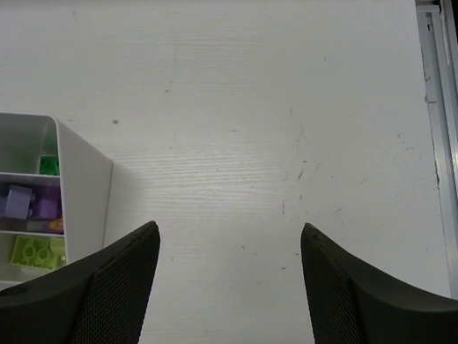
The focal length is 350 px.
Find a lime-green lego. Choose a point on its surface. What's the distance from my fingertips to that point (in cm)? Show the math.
Where the fingertips would meet: pixel (228, 231), depth ≈ 14.9 cm
Lime-green lego: pixel (33, 251), depth ≈ 37.4 cm
Forward = object depth - fingertip depth = 37.4 - 14.9 = 22.5 cm
Right of the fingertips ≈ -22.4 cm
Down from the fingertips ≈ 4.8 cm
Total distance = √(forward² + right² + down²) = √(22.5² + (-22.4)² + 4.8²) = 32.1 cm
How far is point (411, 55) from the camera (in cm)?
43.8
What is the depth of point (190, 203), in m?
0.407
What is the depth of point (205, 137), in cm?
41.9
